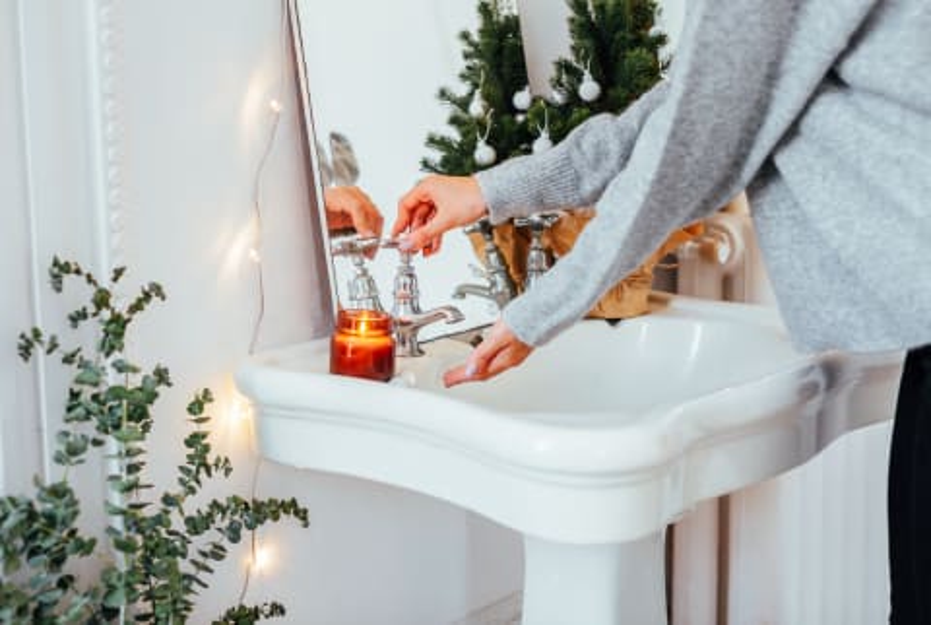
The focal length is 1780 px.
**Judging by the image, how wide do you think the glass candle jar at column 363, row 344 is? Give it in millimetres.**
Approx. 71 mm.

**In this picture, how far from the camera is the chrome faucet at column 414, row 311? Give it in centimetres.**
Approx. 209.8 cm.

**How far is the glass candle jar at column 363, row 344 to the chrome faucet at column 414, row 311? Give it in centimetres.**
Approx. 12.9 cm.

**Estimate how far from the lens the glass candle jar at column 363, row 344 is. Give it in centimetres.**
Approx. 198.6 cm.

